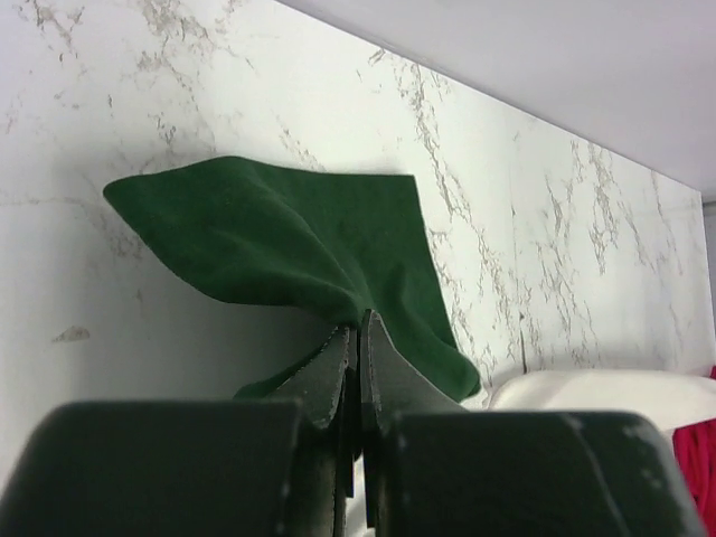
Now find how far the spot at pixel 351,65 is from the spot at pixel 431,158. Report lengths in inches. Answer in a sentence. The distance of the spot at pixel 431,158 from the spot at pixel 351,65 is about 3.1 in.
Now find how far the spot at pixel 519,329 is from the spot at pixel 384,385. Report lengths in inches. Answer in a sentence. The distance of the spot at pixel 384,385 from the spot at pixel 519,329 is about 11.1 in.
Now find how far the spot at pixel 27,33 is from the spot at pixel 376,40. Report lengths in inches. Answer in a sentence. The distance of the spot at pixel 376,40 from the spot at pixel 27,33 is about 7.1 in.
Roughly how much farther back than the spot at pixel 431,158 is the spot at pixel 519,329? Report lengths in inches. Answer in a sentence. In this image, the spot at pixel 519,329 is behind the spot at pixel 431,158 by roughly 1.8 in.
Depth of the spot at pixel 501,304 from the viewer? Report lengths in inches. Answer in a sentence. Looking through the camera, the spot at pixel 501,304 is about 13.0 in away.
